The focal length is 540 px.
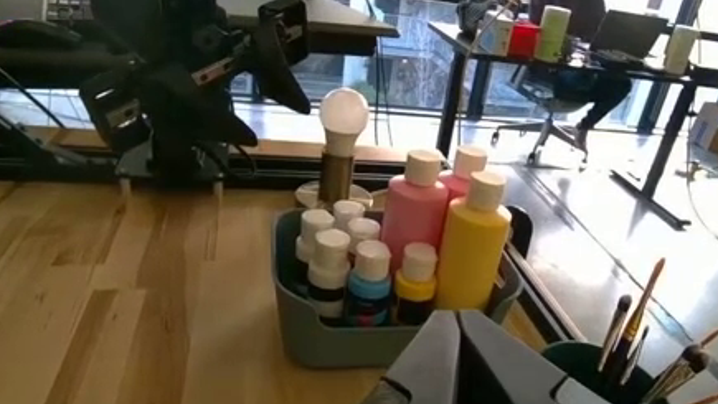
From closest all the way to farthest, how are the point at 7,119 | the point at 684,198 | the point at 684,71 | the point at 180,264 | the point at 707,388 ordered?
the point at 180,264
the point at 7,119
the point at 707,388
the point at 684,71
the point at 684,198

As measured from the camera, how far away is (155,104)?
1.273 ft

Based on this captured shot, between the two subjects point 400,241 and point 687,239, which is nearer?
point 400,241

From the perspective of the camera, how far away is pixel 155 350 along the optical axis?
43.8cm

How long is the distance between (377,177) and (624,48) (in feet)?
7.785

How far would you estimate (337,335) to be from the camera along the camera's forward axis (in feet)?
1.321

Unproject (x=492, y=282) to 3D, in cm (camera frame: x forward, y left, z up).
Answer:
(42.9, -11.1, -6.7)

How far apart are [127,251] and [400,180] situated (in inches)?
11.77

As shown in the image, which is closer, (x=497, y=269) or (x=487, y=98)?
(x=497, y=269)

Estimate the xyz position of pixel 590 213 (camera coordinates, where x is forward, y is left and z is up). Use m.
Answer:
(2.849, -1.281, -0.063)

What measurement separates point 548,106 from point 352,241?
264.6 cm

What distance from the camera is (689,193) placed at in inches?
129.15

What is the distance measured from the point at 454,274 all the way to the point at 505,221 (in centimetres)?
5.8

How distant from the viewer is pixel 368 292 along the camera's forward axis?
1.361ft

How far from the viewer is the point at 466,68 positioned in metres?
2.526

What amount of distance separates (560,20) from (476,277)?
7.091 feet

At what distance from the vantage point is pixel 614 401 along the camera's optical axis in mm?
306

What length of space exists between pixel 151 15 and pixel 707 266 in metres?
2.785

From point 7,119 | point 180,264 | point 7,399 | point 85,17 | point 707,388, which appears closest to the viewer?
point 7,399

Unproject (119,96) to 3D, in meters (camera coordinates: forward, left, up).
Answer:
(0.382, 0.159, 0.070)

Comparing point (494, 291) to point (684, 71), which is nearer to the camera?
point (494, 291)

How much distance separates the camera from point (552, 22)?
226.8 centimetres

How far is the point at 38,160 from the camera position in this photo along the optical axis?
668 millimetres
